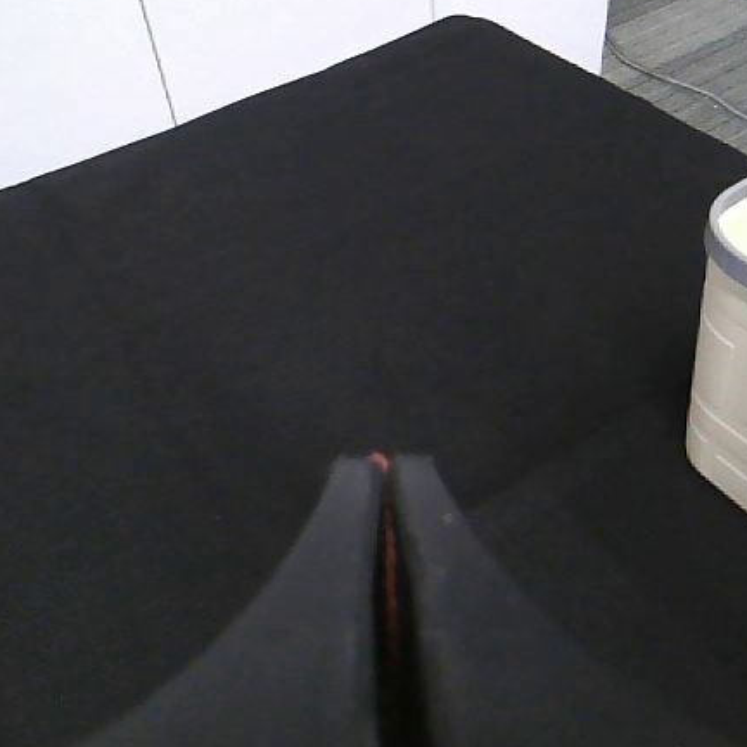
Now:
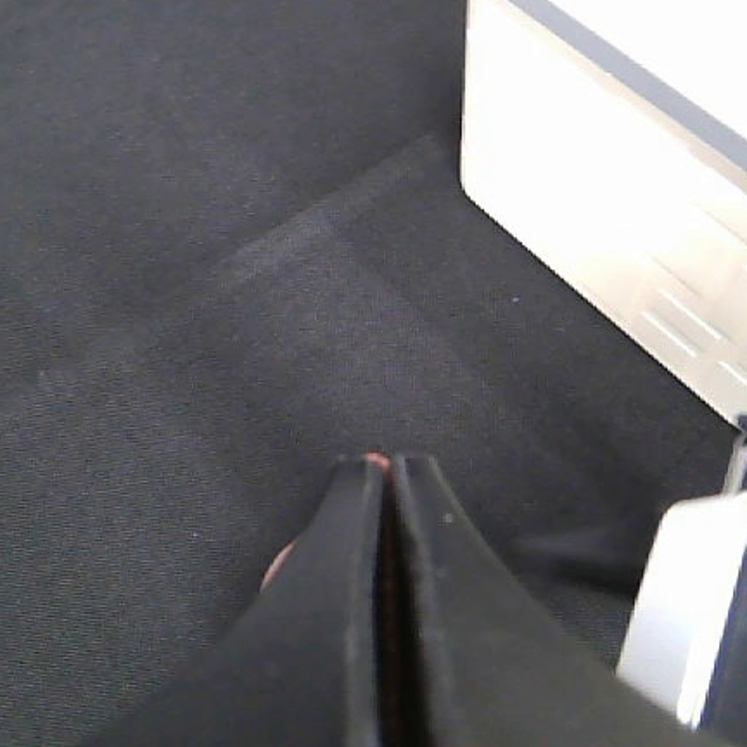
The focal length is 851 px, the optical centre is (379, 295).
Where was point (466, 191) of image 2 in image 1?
[692, 462]
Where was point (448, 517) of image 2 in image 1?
on the gripper
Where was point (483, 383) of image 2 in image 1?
[732, 681]
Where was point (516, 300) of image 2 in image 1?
out of view
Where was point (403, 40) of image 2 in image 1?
[613, 311]
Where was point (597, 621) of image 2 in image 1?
out of view
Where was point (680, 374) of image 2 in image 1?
out of view
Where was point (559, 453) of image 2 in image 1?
out of view
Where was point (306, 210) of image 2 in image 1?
[527, 474]
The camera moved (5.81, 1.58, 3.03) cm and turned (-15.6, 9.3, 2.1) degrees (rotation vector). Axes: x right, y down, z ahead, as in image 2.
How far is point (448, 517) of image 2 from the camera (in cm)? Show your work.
Match in image 1: it moves with the camera, so can't triangulate
Depth by eye ≈ 9.7 cm
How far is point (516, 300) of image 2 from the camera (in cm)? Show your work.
Match in image 1: out of view, so can't triangulate
Depth by eye ≈ 57.4 cm
